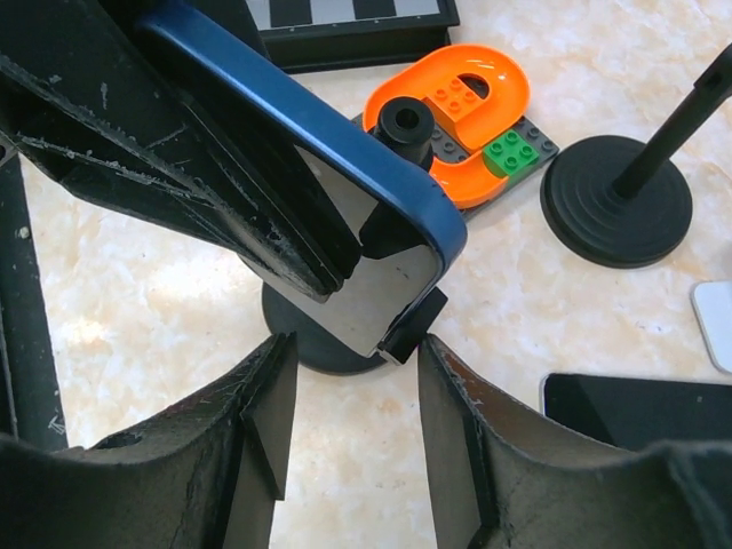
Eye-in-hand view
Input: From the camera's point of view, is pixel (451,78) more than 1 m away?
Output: no
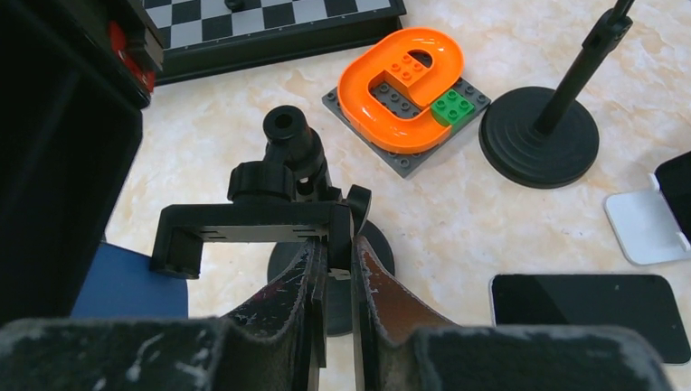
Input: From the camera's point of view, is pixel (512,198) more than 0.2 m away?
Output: yes
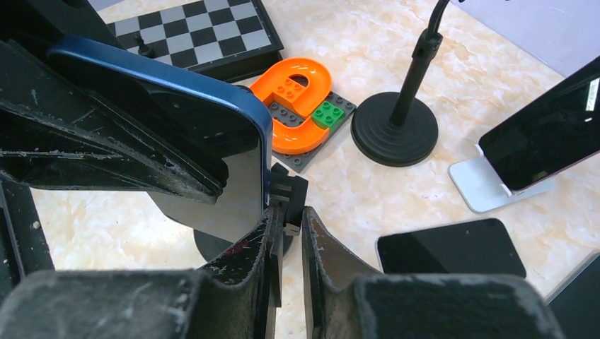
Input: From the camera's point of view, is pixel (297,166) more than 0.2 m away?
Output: yes
